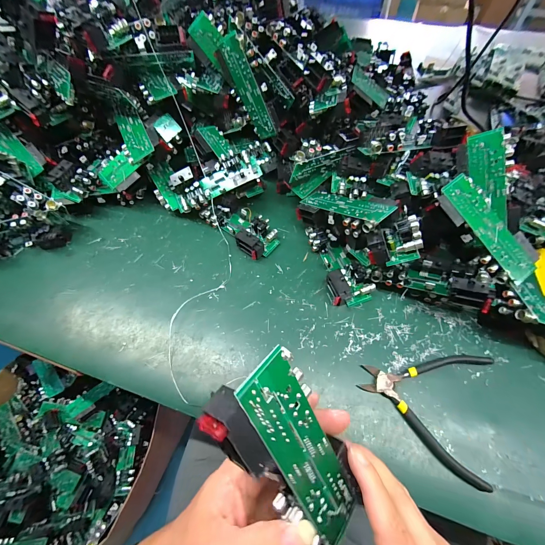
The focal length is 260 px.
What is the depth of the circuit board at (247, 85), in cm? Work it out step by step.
Edge pixels: (223, 37), (269, 137)
Physical span ≈ 17.7 cm
Apparent span = √((269 - 223)² + (137 - 37)²) = 110 px
Depth = focal length · physical span / apparent span = 260 · 17.7 / 110 = 41.8 cm
